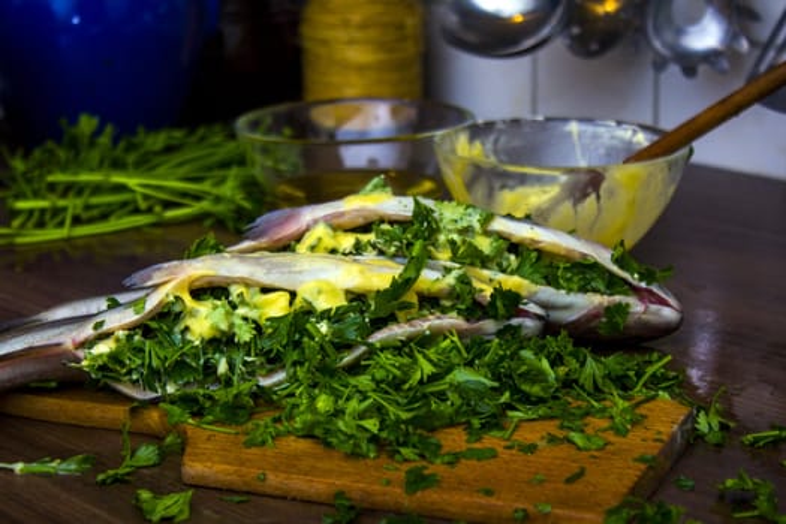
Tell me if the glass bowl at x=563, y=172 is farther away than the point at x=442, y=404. yep
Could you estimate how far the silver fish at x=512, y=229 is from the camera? ~106.9 centimetres
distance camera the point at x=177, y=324 ~101.1 centimetres
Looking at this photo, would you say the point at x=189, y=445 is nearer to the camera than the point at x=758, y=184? yep
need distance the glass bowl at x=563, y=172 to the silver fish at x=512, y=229 ~8.1 centimetres
